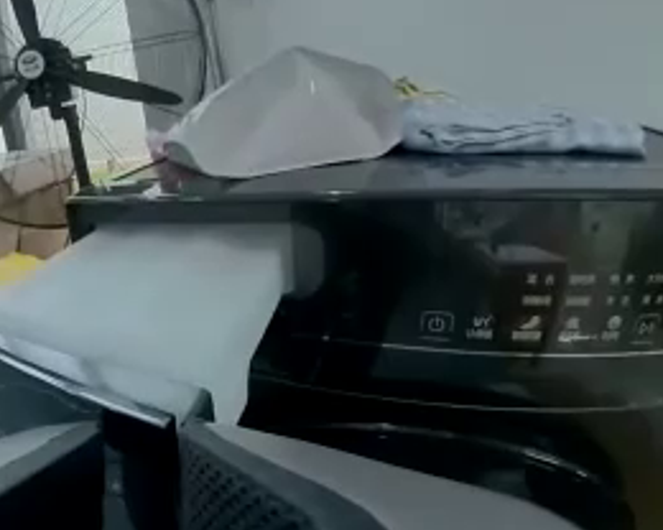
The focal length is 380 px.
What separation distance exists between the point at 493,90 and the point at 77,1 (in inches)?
39.80

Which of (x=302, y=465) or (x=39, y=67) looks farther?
(x=39, y=67)

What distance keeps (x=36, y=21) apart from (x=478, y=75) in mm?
985

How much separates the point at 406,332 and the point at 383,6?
0.82 m

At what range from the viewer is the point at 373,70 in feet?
1.01

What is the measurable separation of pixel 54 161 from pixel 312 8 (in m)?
0.98

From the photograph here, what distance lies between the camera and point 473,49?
2.735 ft

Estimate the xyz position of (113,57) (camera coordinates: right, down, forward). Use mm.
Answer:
(-513, -544, 790)

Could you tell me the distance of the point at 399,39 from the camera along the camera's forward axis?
0.83 meters

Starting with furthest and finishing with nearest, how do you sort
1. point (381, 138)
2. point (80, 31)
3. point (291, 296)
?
point (80, 31) → point (381, 138) → point (291, 296)

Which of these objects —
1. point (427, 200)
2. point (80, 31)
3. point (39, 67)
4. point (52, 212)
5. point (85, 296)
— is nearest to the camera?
point (85, 296)

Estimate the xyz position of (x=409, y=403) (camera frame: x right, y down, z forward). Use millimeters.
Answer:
(54, 89, 265)

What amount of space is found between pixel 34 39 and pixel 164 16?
0.30m

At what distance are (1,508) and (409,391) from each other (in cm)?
24.3

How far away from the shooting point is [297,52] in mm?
271

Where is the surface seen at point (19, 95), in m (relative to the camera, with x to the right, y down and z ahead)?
(-0.653, -0.386, 0.602)

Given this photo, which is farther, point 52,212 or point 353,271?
point 52,212

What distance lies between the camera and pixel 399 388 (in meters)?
0.26

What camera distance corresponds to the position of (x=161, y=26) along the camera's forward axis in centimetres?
72.5

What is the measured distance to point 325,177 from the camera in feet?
0.88

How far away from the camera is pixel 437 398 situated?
0.864 ft

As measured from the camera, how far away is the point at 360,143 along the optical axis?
1.027 ft

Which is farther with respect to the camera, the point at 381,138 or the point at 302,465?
the point at 381,138
